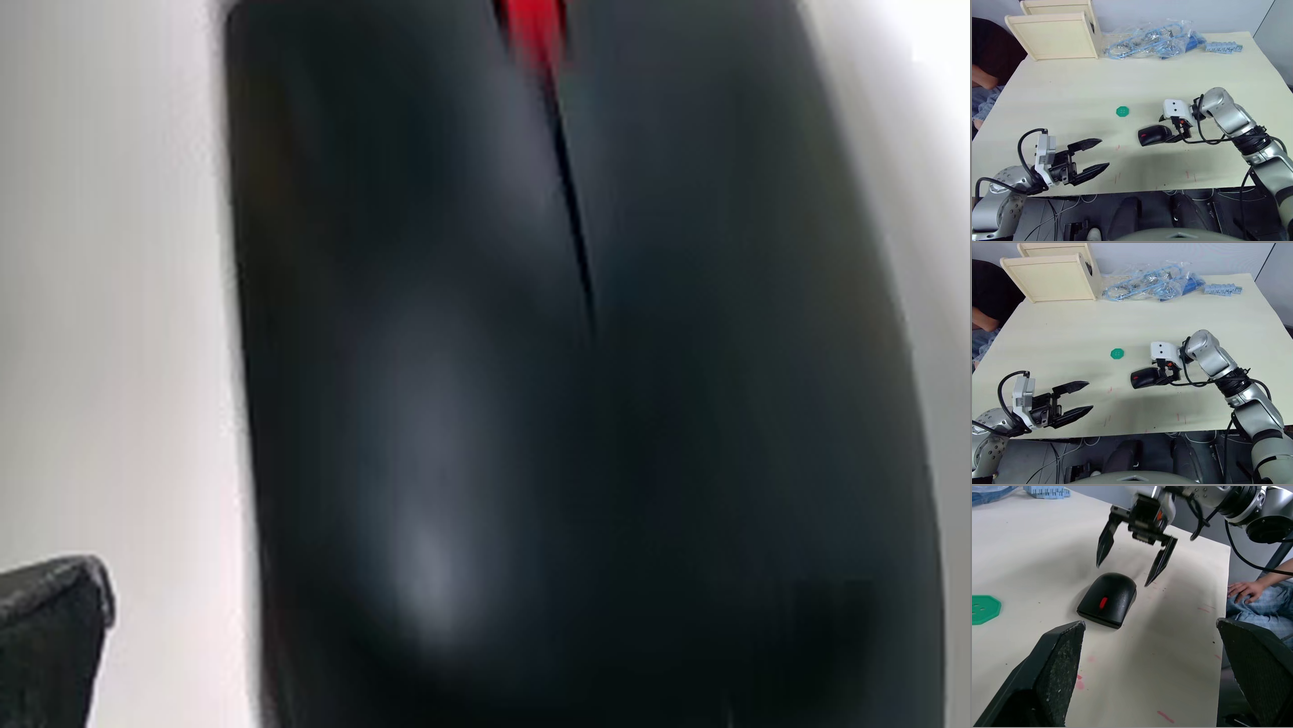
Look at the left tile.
Ranking the point at (635, 265) and the point at (19, 325) by depth, the farther comes out as the point at (19, 325).
The camera depth at the point at (377, 59) is 12.5 cm.
Taking depth into account, the point at (19, 325) and the point at (697, 419) are 7.1 cm apart.
